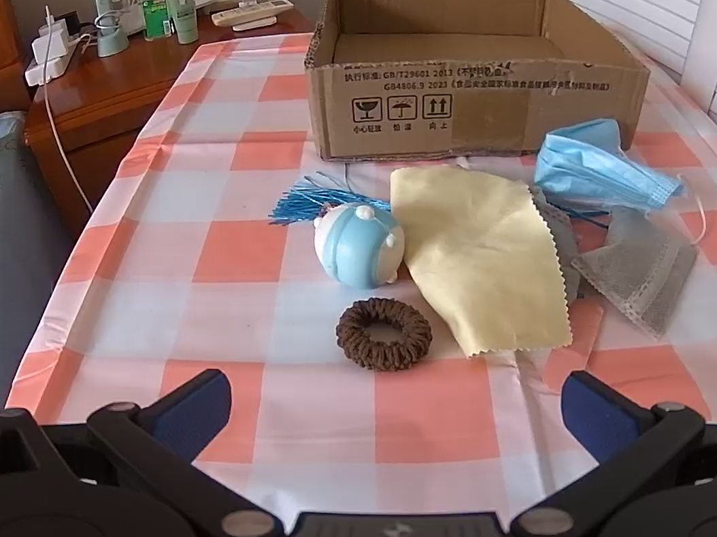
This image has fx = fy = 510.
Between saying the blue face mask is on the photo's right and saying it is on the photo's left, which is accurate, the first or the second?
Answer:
the first
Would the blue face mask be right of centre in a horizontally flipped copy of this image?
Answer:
no
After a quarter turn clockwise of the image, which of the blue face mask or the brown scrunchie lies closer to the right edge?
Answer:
the blue face mask
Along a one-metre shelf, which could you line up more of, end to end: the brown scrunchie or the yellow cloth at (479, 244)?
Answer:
the brown scrunchie
